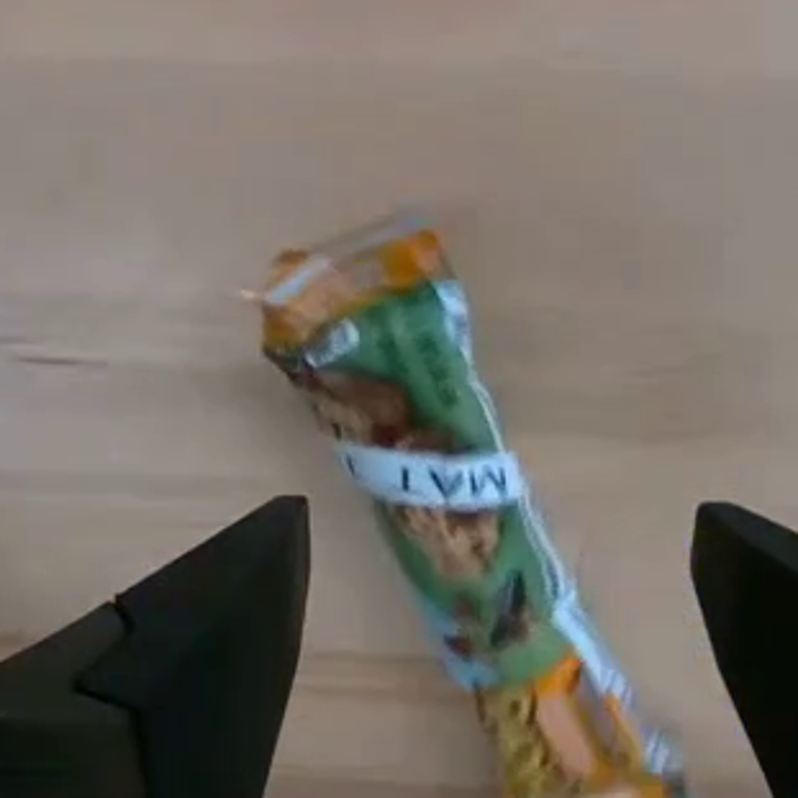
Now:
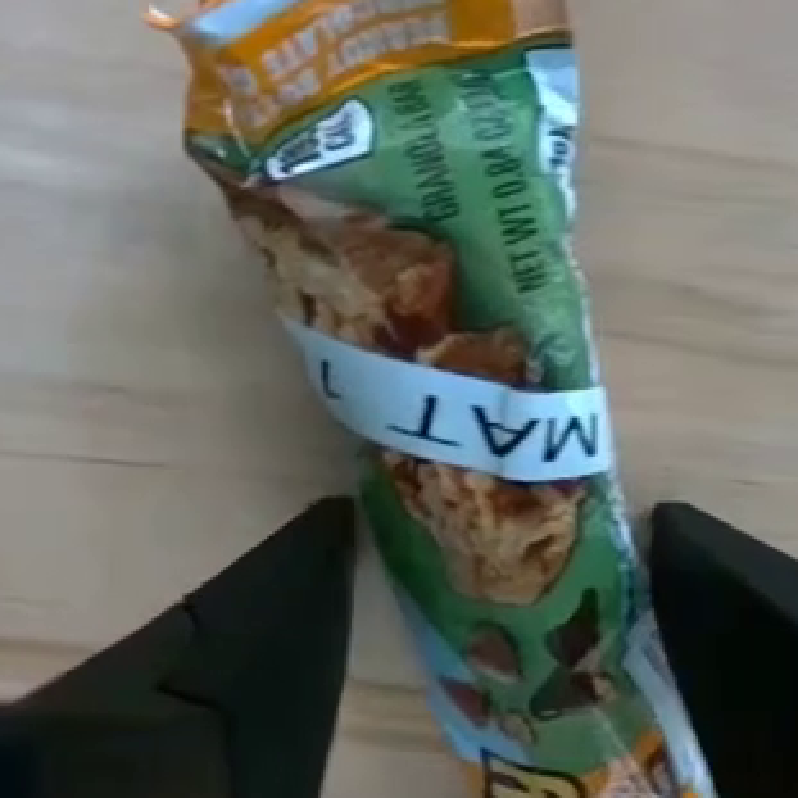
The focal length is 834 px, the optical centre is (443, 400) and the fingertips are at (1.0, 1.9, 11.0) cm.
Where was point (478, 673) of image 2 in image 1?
[461, 628]
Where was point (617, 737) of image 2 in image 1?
[550, 660]
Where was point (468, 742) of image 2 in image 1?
[464, 676]
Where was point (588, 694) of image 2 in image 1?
[526, 633]
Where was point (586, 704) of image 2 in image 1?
[525, 639]
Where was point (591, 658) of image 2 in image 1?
[525, 611]
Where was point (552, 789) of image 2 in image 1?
[515, 698]
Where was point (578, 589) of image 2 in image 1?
[505, 570]
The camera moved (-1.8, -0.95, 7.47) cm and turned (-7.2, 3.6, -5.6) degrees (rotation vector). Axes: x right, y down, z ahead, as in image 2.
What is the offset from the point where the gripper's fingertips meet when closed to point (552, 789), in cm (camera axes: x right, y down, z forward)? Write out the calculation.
In image 1: (515, 698)
Lens distortion: small
With the camera's turn undone = (515, 698) rotated by (7.2, -3.6, 5.6) degrees = (438, 587)
Shift in y = 587 − 789 = -202 px
Pixels from centre = 587 − 400 = 187 px
Depth = (focal length × move down − pixels from centre × move ahead) ÷ shift = (834 × (-0.95) − 187 × 7.47) ÷ (-202) = (-792.3 − 1396.89) ÷ (-202) = -2189.19 ÷ (-202) = 10.8 cm
Right of the camera = (x − centre x) × depth ÷ focal length = (552 − 443) × 10.8 ÷ 834 = 1.4 cm
Down from the camera = (y − centre y) × depth ÷ focal length = (789 − 400) × 10.8 ÷ 834 = 5.0 cm
Offset = (right, down, depth) − fingertips = (1.4, 5.0, 10.8) − (1.0, 1.9, 11.0) = (0.4, 3.1, -0.2) cm
Is that point where the fingertips would close? no
